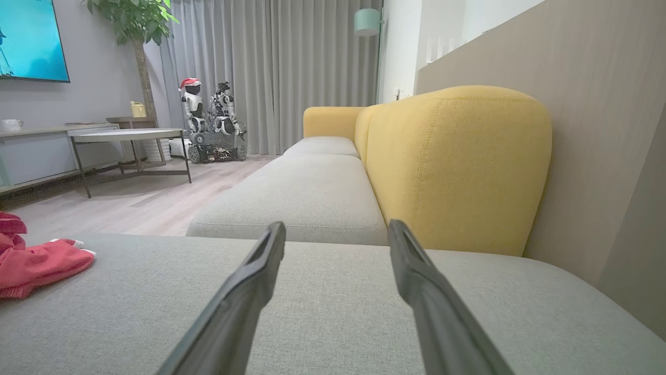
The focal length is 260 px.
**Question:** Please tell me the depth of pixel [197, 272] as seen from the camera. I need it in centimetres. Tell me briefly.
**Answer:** I'd say 38.4 cm.

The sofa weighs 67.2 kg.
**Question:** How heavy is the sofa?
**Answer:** 67.2 kg

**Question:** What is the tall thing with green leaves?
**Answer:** A potted plant or small tree

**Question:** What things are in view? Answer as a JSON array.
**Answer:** ["sofa", "pink-red cloth", "low table", "robots", "curtains", "plant", "screen", "lamp", "cabinet", "mug", "gripper fingers"]

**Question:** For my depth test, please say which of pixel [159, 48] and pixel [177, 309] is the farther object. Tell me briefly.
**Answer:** Pixel [159, 48] is further away.

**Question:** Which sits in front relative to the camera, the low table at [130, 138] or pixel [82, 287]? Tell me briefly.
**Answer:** Pixel [82, 287] is the nearer one.

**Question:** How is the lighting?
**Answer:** The room is bright and fairly evenly lit.

